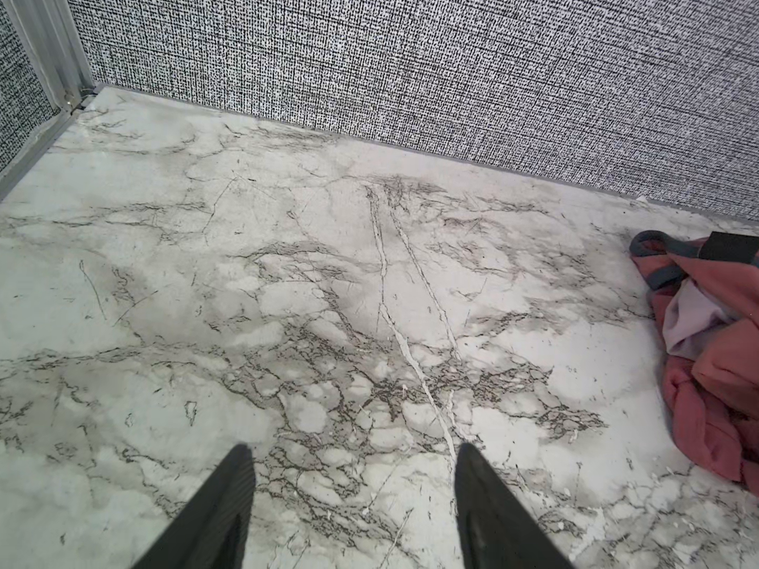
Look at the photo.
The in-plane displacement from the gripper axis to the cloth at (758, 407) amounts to 36.2 cm to the right and 15.8 cm down.
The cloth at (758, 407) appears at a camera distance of 30.9 cm.
